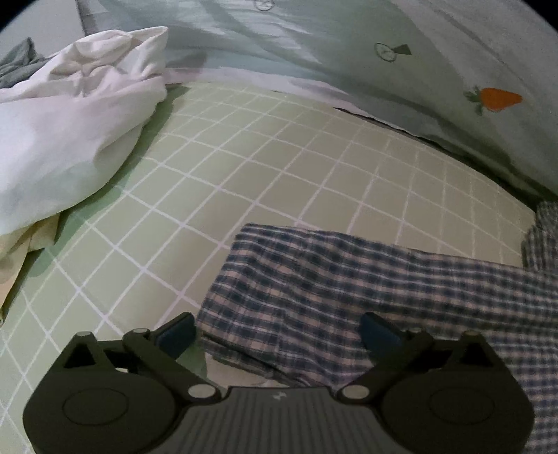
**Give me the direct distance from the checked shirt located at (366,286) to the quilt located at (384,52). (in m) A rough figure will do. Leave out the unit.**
0.26

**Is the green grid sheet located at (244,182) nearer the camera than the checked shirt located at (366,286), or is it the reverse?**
checked shirt

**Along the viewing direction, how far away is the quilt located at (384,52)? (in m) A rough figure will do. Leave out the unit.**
0.22

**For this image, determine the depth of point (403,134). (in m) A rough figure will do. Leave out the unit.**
0.24

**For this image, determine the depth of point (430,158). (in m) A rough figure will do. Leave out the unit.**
0.22

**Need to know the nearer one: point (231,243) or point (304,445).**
point (304,445)

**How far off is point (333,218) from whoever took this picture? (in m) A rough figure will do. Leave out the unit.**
0.17

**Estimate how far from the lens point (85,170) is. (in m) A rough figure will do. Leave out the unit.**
0.15

